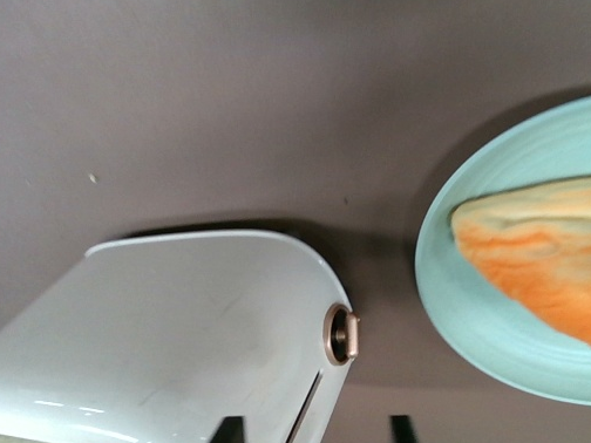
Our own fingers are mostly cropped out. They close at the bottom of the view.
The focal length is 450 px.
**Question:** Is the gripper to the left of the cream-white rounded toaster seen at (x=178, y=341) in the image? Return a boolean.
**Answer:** False

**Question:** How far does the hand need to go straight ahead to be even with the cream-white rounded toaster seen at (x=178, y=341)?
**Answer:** About 2.8 in, forward only.

